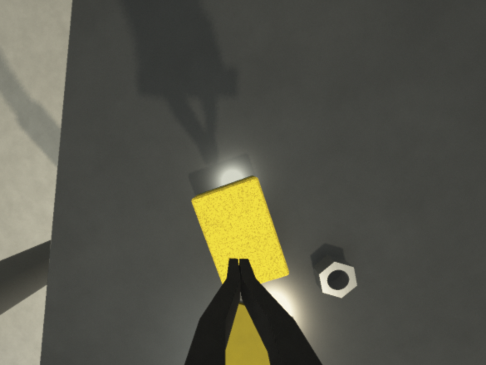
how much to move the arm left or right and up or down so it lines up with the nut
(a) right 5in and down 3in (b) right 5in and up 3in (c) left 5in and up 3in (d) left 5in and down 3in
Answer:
(a)
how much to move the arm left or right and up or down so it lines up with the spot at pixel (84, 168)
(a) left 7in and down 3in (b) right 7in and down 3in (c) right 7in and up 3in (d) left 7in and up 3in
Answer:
(d)
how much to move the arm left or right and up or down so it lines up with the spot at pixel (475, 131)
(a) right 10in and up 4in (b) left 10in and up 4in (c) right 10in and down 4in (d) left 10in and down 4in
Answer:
(a)
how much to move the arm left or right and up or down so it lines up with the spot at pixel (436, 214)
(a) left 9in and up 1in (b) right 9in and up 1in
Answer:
(b)
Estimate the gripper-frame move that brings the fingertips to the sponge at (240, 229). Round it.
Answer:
right 0in, up 0in and forward 3in
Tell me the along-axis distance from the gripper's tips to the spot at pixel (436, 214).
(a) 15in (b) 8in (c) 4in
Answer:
(c)
